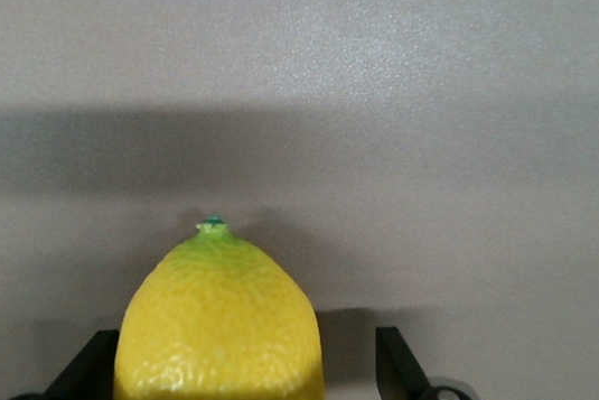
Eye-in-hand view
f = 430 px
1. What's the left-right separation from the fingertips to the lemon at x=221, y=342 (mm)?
left by 3 mm
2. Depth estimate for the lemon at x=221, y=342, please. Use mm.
100 mm
